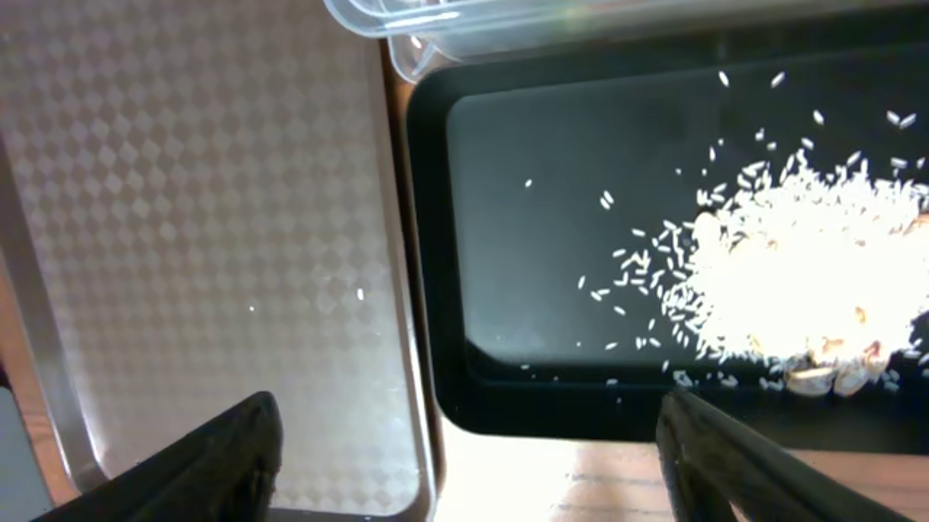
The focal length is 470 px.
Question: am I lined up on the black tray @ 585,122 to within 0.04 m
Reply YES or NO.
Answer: NO

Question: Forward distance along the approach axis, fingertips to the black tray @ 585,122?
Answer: 17.6 cm

